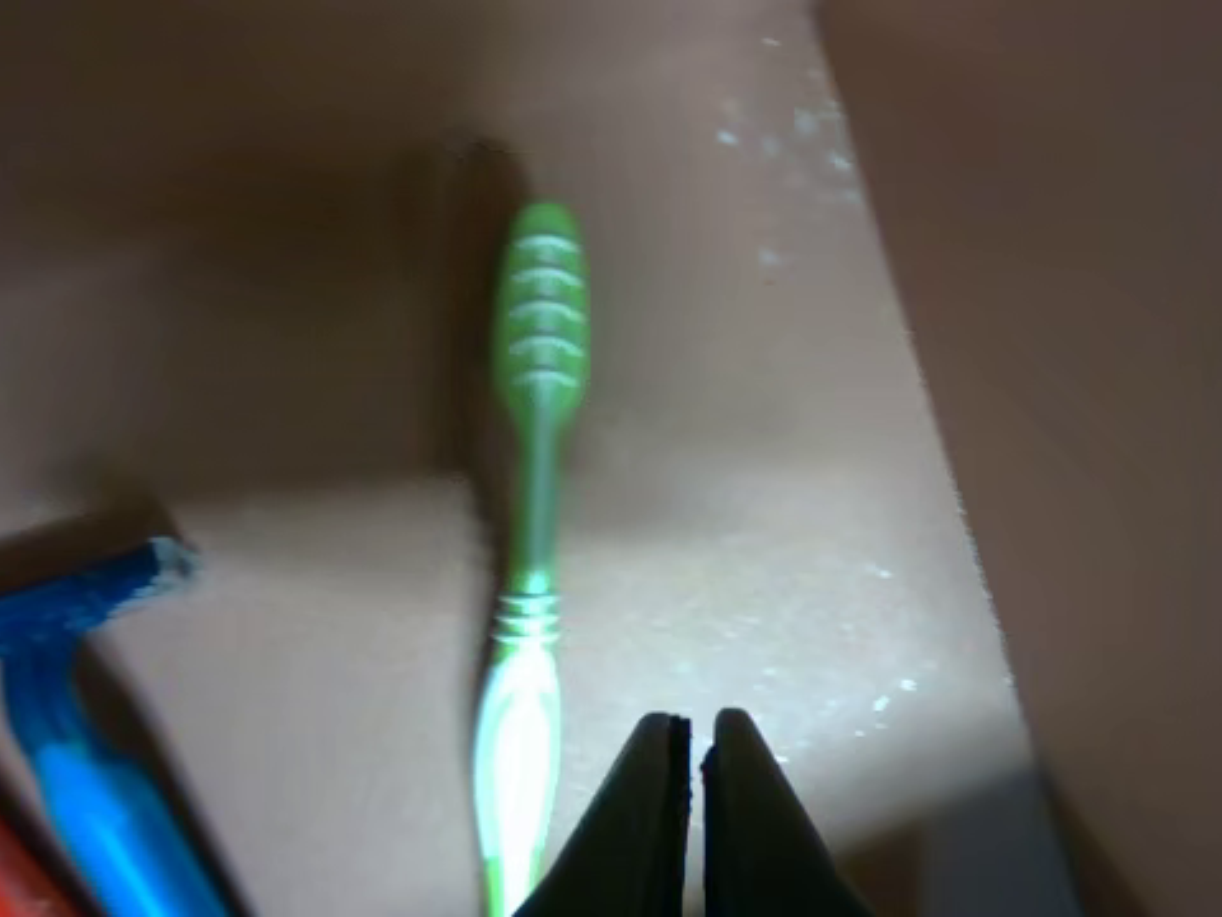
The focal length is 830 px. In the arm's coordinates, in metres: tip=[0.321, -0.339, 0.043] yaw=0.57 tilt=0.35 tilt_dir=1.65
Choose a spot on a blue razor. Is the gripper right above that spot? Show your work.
Blue razor: pixel (24, 627)
Going straight down, the gripper lands at: (625, 611)
Error right in the image ≈ -0.088 m
Error up in the image ≈ 0.005 m
Image right, in the arm's axes = (cos(yaw), sin(yaw)) = (cos(0.57), sin(0.57)) = (0.842, 0.540)
Image up, in the arm's axes = (-sin(yaw), cos(yaw)) = (-0.540, 0.842)
Move = error right × image right + error up × image up = -0.088 × (0.842, 0.540) + 0.005 × (-0.540, 0.842) = (-0.077, -0.043) m
Goal = tip + move = (0.321, -0.339) + (-0.077, -0.043) = (0.244, -0.382) m
Length of the move = √((-0.077)² + (-0.043)²) = 0.088 m
Lined up (within 0.02 m)? 0.088 ≥ 0.02, so no
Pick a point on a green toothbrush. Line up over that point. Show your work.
Green toothbrush: pixel (538, 340)
Going straight down, the gripper lands at: (625, 611)
Error right in the image ≈ -0.014 m
Error up in the image ≈ 0.047 m
Image right, in the arm's axes = (cos(yaw), sin(yaw)) = (cos(0.57), sin(0.57)) = (0.842, 0.540)
Image up, in the arm's axes = (-sin(yaw), cos(yaw)) = (-0.540, 0.842)
Move = error right × image right + error up × image up = -0.014 × (0.842, 0.540) + 0.047 × (-0.540, 0.842) = (-0.037, 0.032) m
Goal = tip + move = (0.321, -0.339) + (-0.037, 0.032) = (0.284, -0.307) m
Length of the move = √((-0.037)² + 0.032²) = 0.049 m
Lined up to begin with (within 0.02 m)? 0.049 ≥ 0.02, so no
